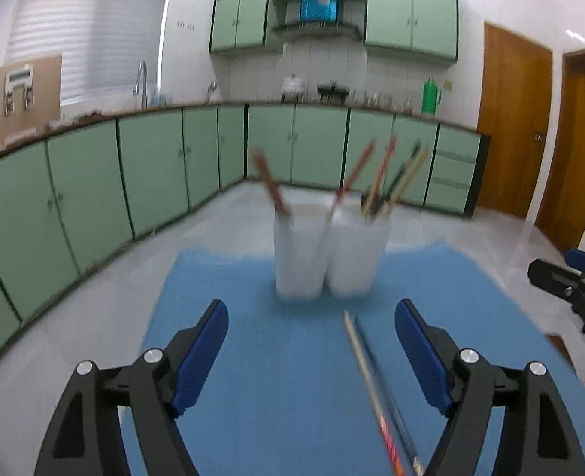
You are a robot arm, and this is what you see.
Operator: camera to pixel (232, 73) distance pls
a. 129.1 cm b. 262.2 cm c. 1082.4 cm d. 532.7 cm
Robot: b
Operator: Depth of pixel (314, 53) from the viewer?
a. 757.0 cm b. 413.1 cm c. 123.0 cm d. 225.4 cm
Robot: d
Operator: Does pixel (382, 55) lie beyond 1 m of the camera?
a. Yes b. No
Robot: a
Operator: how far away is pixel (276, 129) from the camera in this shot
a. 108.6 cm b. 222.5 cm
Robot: b
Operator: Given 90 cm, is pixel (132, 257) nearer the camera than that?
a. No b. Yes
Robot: a
